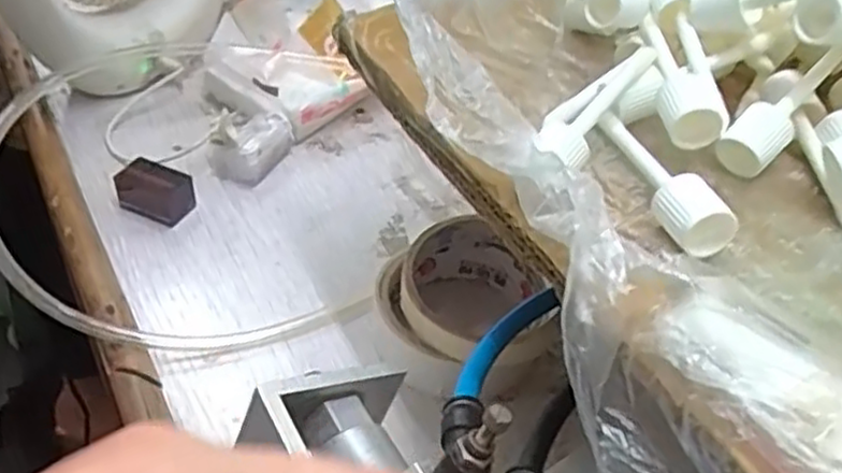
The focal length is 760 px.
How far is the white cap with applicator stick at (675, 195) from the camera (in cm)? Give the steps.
Edge pixels: (601, 118), (723, 248)
Physical size ≈ 5.6 cm
Size in the image = sqrt((723 - 601)^2 + (248 - 118)^2) = 178 px
Distance from the camera = focal length * physical size / size in the image = 760 * 5.6 / 178 = 23.9 cm
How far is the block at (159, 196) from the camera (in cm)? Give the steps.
Edge pixels: (114, 175), (194, 208)
Physical size ≈ 5.1 cm
Size in the image = sqrt((194 - 114)^2 + (208 - 175)^2) = 87 px
Distance from the camera = focal length * physical size / size in the image = 760 * 5.1 / 87 = 44.6 cm
